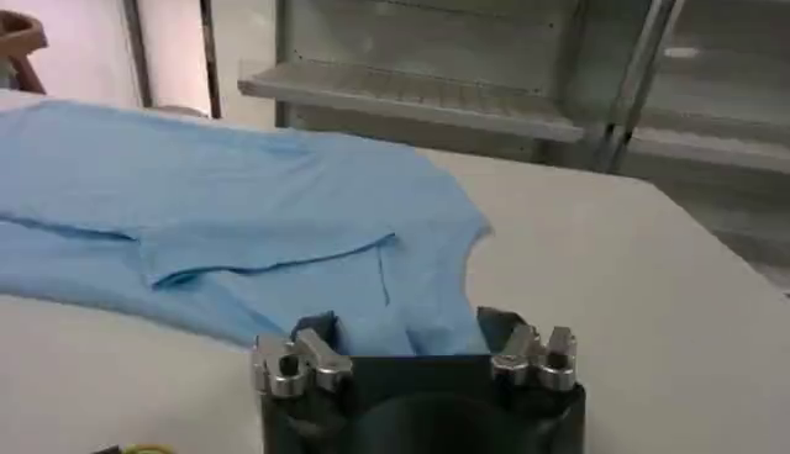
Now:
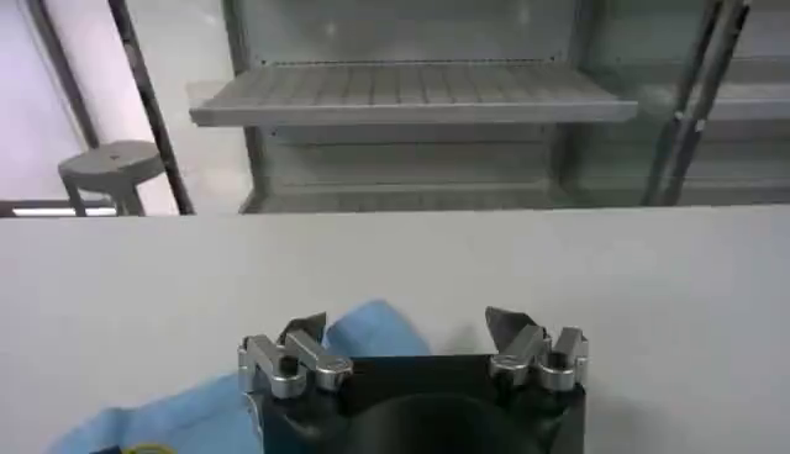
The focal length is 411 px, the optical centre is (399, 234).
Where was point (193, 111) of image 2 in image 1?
[240, 81]
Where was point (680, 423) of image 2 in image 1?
[456, 217]
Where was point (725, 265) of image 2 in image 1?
[534, 186]
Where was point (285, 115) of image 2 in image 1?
[310, 95]
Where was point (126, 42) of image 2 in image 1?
[205, 24]
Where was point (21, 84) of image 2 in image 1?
[100, 46]
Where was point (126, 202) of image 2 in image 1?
hidden
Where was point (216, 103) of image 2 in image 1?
[259, 78]
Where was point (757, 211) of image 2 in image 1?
[579, 174]
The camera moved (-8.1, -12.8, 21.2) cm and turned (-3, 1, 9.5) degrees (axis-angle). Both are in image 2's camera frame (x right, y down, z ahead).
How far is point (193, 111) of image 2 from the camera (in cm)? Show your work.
Match in image 1: (240, 81)
Lens distortion: small
Without the rotation = (240, 81) rotated by (3, -1, -9.5) degrees = (203, 85)
Disparity in y = 85 − 111 = -26 px
Pixels from centre = 85 − 234 = -149 px
Depth = (focal length × move down − pixels from centre × move ahead) / disparity = (411 × (-12.8) − (-149) × 21.2) / (-26) = (-5260.8 − (-3158.8)) / (-26) = -2102 / (-26) = 80.8 cm
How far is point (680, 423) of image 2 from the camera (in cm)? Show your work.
Match in image 1: (456, 217)
Lens distortion: small
Without the rotation = (456, 217) rotated by (3, -1, -9.5) degrees = (444, 187)
Disparity in x = 444 − 680 = -236 px
Pixels from centre = 444 − 399 = 45 px
Depth = (focal length × move right − pixels from centre × move ahead) / disparity = (411 × (-8.1) − 45 × 21.2) / (-236) = (-3329.1 − 954) / (-236) = -4283.1 / (-236) = 18.1 cm
